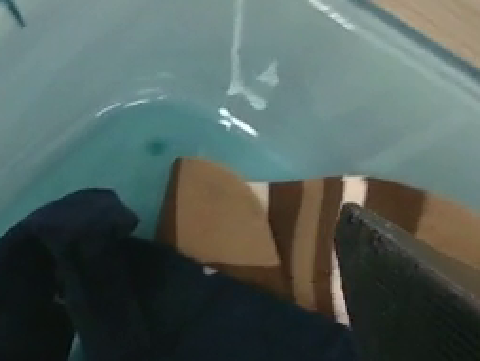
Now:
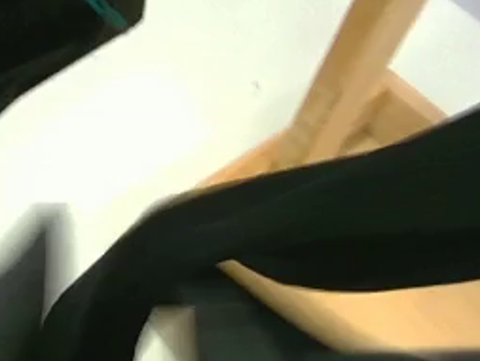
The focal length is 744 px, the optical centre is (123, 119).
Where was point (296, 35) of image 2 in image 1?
out of view
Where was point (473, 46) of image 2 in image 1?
out of view
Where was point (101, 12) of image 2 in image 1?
moved
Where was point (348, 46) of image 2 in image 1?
out of view
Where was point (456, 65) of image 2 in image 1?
out of view
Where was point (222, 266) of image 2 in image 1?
on the gripper
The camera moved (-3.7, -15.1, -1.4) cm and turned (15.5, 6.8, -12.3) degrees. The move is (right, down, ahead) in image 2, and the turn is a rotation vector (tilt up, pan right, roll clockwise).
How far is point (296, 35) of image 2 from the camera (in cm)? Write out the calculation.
Same point in image 1: out of view, so can't triangulate
Depth by eye ≈ 60.0 cm
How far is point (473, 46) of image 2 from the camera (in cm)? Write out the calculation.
Same point in image 1: out of view, so can't triangulate
Depth by eye ≈ 62.3 cm
